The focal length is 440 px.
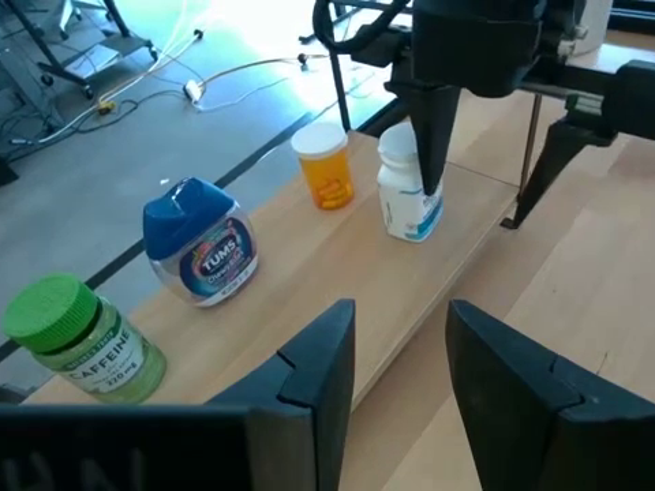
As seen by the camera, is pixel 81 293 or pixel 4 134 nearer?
pixel 81 293

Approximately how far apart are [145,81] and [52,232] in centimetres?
136.1

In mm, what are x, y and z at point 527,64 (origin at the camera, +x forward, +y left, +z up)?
(179, -84, 76)

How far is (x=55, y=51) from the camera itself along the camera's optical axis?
3.256m

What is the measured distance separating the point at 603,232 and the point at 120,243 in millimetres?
1756

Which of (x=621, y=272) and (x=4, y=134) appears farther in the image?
(x=4, y=134)

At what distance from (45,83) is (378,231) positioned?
345.0 centimetres

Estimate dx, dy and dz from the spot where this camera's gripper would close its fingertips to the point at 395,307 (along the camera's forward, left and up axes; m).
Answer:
(0.206, -0.031, -0.025)

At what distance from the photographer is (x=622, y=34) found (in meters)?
0.607

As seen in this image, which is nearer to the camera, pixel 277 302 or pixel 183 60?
pixel 277 302

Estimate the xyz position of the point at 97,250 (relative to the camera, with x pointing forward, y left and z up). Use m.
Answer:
(1.779, 0.890, -0.018)

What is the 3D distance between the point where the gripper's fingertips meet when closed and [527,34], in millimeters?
135

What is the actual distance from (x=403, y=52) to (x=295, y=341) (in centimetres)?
22.3

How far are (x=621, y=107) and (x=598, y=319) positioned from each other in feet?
0.608

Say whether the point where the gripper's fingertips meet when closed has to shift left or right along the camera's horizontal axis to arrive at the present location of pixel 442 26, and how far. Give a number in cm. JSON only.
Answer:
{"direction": "right", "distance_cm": 3.1}

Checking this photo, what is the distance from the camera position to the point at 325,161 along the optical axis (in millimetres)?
351

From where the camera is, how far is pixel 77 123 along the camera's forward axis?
8.718 feet

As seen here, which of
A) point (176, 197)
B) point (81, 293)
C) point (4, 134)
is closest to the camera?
point (81, 293)

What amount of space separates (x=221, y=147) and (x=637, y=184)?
1.930 meters

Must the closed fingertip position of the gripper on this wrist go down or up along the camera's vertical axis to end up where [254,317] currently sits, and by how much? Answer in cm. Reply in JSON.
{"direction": "down", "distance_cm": 3.3}

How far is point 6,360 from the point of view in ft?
4.951

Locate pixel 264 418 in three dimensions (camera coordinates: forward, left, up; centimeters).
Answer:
(4.2, 0.6, -1.6)

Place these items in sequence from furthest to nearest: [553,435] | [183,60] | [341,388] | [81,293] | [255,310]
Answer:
[183,60], [255,310], [81,293], [341,388], [553,435]

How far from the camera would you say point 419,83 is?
0.256 m

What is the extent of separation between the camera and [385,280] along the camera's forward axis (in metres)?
0.332

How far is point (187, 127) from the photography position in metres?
2.333

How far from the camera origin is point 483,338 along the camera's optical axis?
3.21 inches
